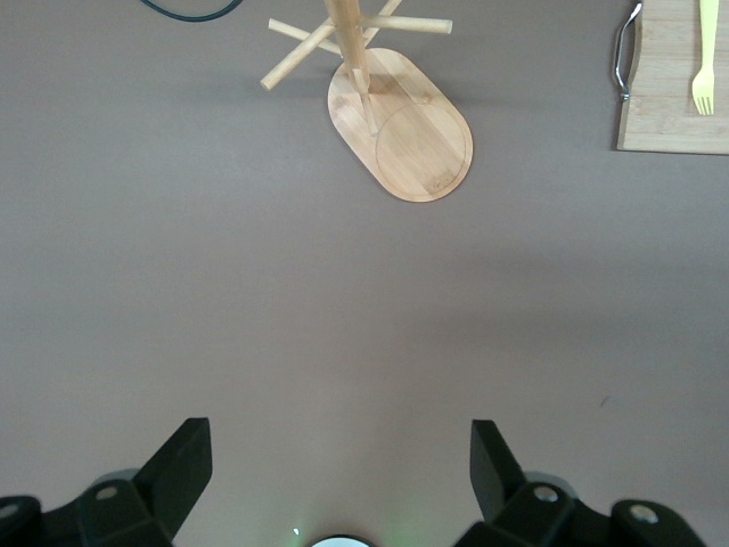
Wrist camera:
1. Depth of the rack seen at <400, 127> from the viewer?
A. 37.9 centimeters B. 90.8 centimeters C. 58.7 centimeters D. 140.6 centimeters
C.
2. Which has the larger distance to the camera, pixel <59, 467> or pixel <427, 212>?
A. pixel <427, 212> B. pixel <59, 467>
B.
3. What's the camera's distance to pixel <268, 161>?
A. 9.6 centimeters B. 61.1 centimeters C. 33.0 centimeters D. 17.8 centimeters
B.
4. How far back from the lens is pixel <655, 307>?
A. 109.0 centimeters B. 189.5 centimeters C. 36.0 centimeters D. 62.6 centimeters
D.
